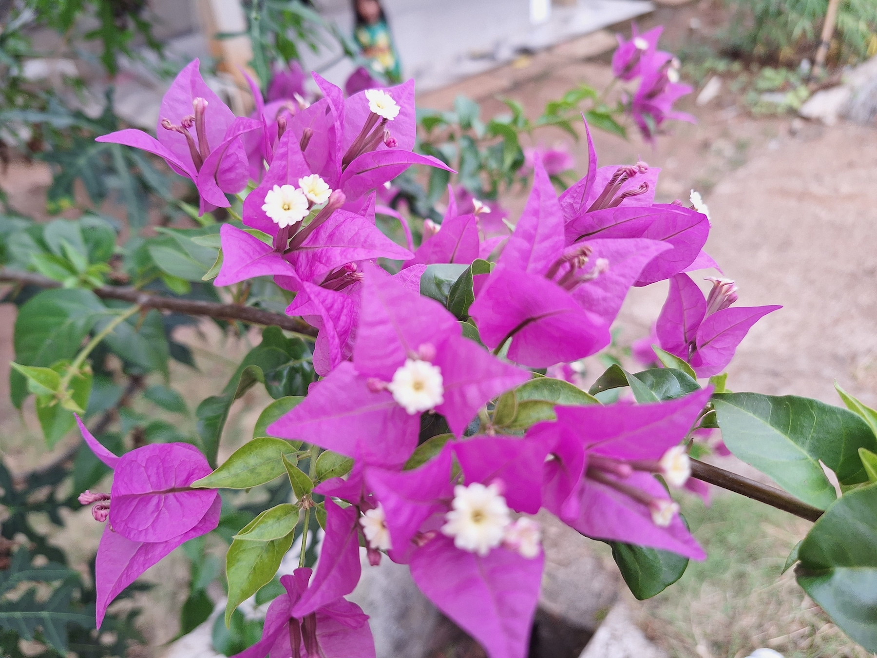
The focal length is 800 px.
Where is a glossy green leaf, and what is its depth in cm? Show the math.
Location: (52, 330)
Opposite edges: (9, 385), (86, 290)
Size in the image = sqrt((86 - 9)^2 + (385 - 290)^2) = 122 px
Real size: about 5.1 cm
Distance from the camera = focal length * real size / size in the image = 800 * 5.1 / 122 = 33.4 cm
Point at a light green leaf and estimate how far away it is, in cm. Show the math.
Location: (251, 465)
Opposite edges: (193, 486), (295, 446)
Size in the image = sqrt((295 - 193)^2 + (486 - 446)^2) = 110 px
Real size: about 2.7 cm
Distance from the camera = focal length * real size / size in the image = 800 * 2.7 / 110 = 19.6 cm
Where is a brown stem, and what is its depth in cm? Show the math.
Location: (753, 491)
Opposite edges: (691, 466), (821, 515)
Size in the image = sqrt((821 - 691)^2 + (515 - 466)^2) = 139 px
Real size: about 3.5 cm
Distance from the camera = focal length * real size / size in the image = 800 * 3.5 / 139 = 20.1 cm
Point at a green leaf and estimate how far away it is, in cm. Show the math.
Location: (253, 369)
Opposite edges: (198, 434), (303, 341)
Size in the image = sqrt((303 - 198)^2 + (434 - 341)^2) = 140 px
Real size: about 4.6 cm
Distance from the camera = focal length * real size / size in the image = 800 * 4.6 / 140 = 26.3 cm
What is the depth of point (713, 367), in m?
0.234
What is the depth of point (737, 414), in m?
0.209
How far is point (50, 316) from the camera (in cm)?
33.4
